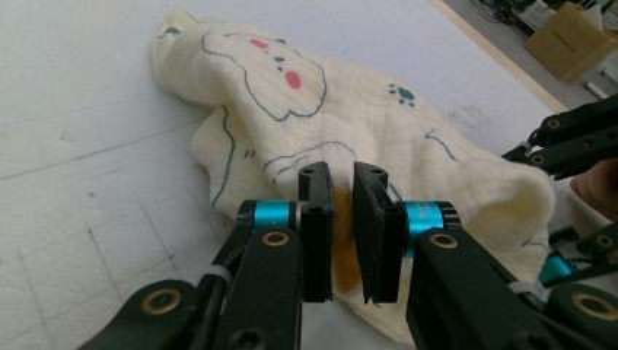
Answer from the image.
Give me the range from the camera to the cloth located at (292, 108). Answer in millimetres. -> 146 millimetres
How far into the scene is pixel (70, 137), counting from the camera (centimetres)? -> 13.2 centimetres
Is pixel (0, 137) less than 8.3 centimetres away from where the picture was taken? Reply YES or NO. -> NO
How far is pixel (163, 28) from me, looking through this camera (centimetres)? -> 18.7 centimetres
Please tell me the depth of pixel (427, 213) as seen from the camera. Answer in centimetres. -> 8.0 centimetres
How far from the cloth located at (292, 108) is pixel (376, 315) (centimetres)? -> 9.5 centimetres
